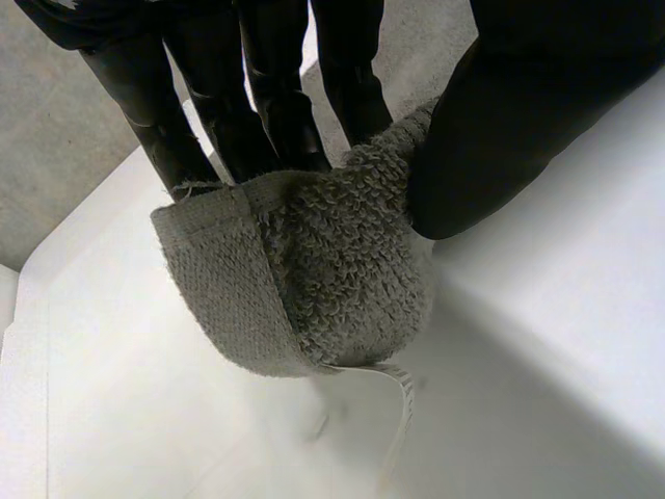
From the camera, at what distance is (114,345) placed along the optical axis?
33.8cm

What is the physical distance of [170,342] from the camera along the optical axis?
30.2 centimetres

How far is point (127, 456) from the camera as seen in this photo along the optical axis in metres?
0.26

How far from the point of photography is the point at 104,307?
38.7cm

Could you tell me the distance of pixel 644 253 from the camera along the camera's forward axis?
0.665 ft

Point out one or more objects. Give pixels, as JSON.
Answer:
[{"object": "towel", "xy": [313, 282]}]

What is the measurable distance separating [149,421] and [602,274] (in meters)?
0.29

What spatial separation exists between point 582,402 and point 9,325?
0.59 metres

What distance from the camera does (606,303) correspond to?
19.6 centimetres

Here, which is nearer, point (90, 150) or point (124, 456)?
point (124, 456)

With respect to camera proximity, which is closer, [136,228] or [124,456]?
[124,456]

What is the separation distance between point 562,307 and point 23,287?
2.103ft

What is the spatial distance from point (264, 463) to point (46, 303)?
0.40 metres

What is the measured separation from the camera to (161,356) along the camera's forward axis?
298 mm

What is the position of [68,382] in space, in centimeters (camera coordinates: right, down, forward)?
(-22.5, 11.0, 34.3)

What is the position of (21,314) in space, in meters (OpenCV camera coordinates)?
(-0.383, 0.075, 0.496)

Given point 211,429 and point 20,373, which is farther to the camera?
point 20,373

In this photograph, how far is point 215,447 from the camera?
0.24 metres
